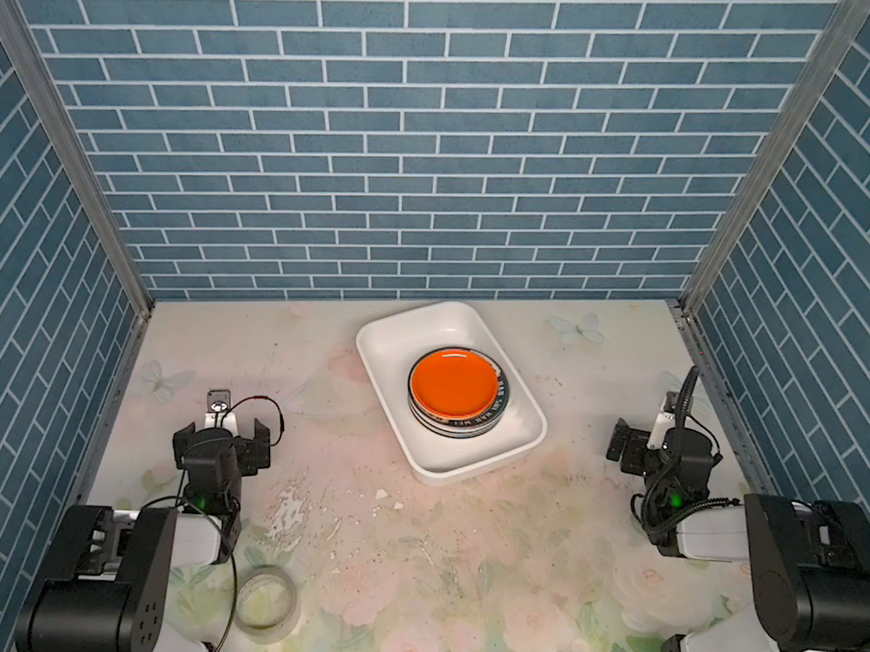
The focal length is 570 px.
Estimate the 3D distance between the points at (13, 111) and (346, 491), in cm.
78.6
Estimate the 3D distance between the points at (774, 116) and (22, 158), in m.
1.221
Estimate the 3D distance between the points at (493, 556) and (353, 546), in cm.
21.8
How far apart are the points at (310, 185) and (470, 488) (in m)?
0.620
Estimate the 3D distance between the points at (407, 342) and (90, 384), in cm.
60.8
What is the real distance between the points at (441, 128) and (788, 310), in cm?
66.7
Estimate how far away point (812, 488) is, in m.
0.920
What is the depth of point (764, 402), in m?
1.038
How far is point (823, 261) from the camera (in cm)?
89.6
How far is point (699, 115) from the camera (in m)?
0.962
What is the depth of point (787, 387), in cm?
98.0
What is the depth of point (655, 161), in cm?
102.6
